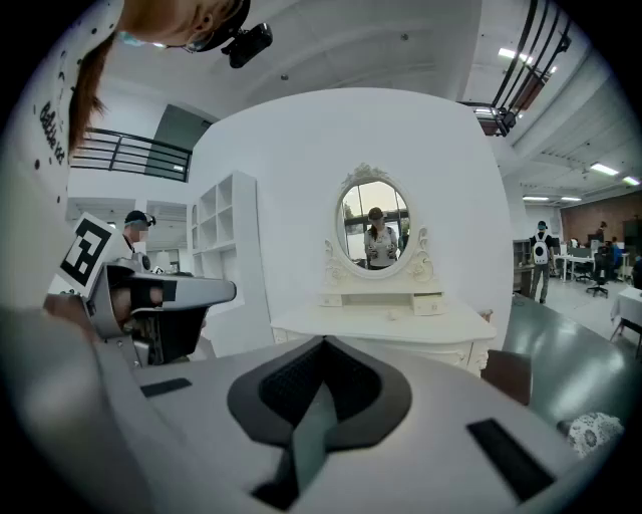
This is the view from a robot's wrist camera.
What's the spatial distance between the surface at <389, 343> and the surface at <370, 213> (inches)? Answer: 28
Is the surface at <389, 343> nearer the camera than the surface at <368, 271>, or is it the reverse? Answer: surface at <389, 343>
What's the distance from my viewpoint to the surface at <345, 152> (inches)? Answer: 35
